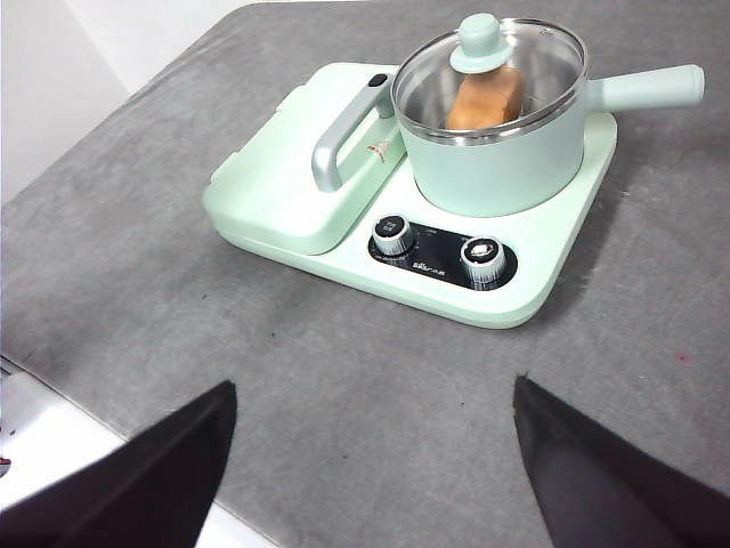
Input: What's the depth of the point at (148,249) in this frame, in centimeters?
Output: Maybe 63.9 cm.
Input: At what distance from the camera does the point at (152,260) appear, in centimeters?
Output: Roughly 62.3 cm from the viewpoint.
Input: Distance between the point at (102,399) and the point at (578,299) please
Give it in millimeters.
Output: approx 457 mm
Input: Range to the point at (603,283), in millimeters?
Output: Somewhere near 434 mm.
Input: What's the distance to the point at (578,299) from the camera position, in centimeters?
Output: Approximately 43.1 cm.
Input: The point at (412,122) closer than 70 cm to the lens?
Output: yep
